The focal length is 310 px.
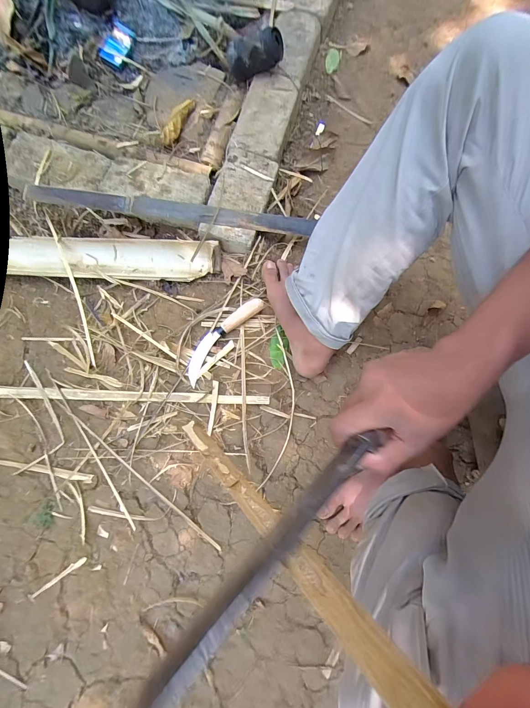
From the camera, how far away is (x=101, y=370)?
61.2cm

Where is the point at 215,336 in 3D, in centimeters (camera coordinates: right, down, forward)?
(-9.5, -3.3, 60.0)

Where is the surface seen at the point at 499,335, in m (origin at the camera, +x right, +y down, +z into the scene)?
(0.198, -0.016, 0.263)

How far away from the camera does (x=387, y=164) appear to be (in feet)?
1.273

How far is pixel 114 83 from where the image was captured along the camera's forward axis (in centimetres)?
82.8

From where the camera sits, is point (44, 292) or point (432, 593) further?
point (44, 292)

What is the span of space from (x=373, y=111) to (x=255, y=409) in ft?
2.593

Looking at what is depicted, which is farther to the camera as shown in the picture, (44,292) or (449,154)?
(44,292)

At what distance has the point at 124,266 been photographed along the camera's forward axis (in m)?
0.641

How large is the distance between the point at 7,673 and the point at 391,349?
2.860ft

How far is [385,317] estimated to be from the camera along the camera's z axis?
0.635 m

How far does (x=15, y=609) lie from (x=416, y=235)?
0.870 m

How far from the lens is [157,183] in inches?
24.72

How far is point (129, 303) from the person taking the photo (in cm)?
64.2

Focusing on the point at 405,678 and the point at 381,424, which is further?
the point at 381,424

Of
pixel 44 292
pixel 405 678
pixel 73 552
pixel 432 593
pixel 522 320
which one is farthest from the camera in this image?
pixel 44 292

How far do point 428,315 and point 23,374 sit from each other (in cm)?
81.9

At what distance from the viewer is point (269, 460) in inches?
22.47

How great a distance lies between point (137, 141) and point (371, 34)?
718 mm

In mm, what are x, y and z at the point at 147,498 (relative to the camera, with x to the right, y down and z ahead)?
(-212, 259, 560)

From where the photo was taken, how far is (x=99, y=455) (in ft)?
1.869

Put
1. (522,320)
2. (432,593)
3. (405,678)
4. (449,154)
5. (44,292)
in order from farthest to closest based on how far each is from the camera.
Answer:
(44,292) > (449,154) > (522,320) > (432,593) > (405,678)

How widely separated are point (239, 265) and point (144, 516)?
19.46 inches
